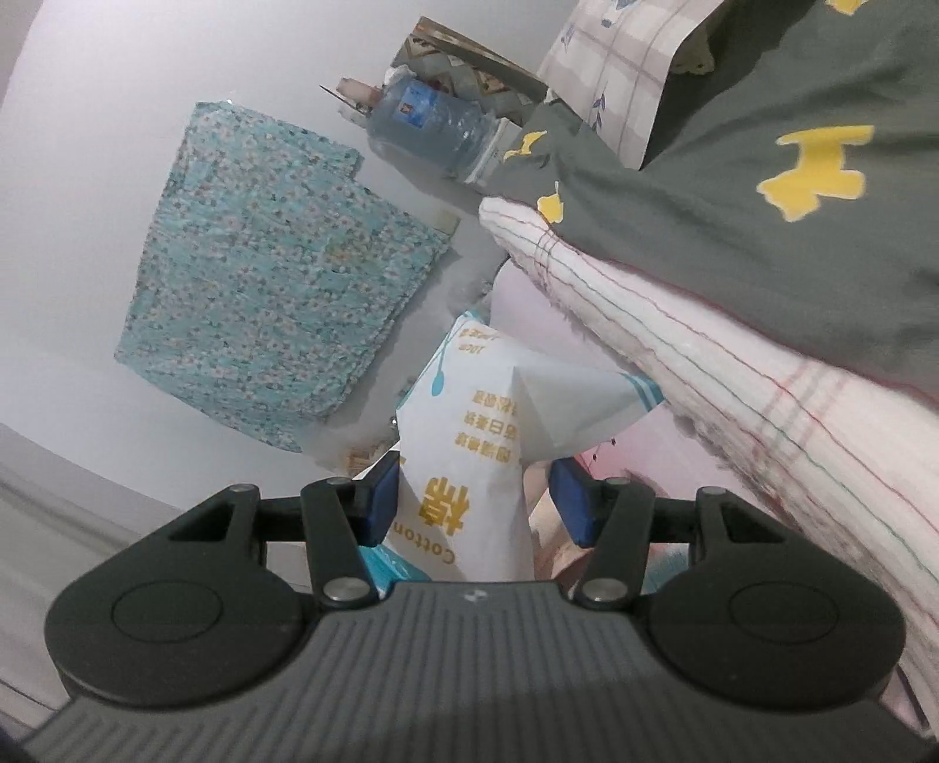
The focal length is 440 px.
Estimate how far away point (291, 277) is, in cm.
162.0
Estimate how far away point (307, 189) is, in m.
1.491
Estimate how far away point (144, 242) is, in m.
1.381
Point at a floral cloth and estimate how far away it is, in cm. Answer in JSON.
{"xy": [279, 274], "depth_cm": 160.2}
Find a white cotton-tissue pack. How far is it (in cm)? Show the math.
Pixel: (490, 406)
Endpoints: (414, 565), (556, 359)
Size in the image = √((556 − 414)² + (565 − 359)²) = 250 px
True size ≈ 7.3 cm
Distance = focal length × true size ÷ size in the image = 440 × 7.3 ÷ 250 = 12.8 cm
